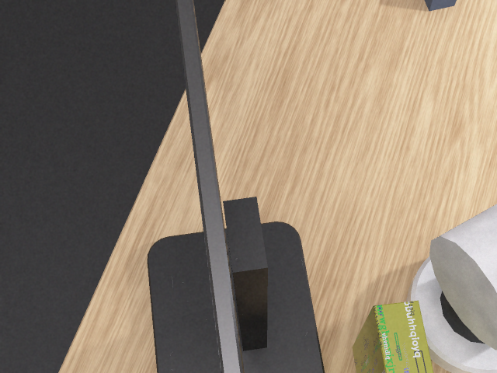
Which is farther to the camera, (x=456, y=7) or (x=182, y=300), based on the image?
(x=456, y=7)

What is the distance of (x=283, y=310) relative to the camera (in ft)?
2.58

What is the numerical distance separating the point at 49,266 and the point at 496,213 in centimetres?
108.6

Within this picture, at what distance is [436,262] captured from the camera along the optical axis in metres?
0.66

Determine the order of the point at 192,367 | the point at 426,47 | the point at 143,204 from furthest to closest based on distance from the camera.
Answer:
the point at 426,47, the point at 143,204, the point at 192,367

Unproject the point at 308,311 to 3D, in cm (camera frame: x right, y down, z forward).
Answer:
(6.3, 13.2, 78.7)

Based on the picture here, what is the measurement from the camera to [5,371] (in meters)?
1.42

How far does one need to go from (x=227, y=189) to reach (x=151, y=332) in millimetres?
182

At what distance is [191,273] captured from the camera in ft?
2.65

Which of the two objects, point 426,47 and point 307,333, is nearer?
point 307,333

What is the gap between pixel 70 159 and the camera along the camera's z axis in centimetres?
160.3

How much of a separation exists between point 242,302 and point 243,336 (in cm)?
11.9

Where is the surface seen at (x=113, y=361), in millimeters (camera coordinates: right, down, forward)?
(-141, 183, 780)

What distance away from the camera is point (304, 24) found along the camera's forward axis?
947 mm

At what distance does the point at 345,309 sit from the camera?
79.7 cm

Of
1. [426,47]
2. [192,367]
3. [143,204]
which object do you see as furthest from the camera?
[426,47]

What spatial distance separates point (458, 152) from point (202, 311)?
13.75 inches

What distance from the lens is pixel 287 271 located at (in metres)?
0.81

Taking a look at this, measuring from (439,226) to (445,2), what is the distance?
11.75 inches

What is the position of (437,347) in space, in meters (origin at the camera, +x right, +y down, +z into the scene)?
(0.188, 0.160, 0.744)

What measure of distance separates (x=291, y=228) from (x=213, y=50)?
258 mm

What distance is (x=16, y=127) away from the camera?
163.7 cm

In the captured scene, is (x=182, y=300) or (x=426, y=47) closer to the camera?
(x=182, y=300)
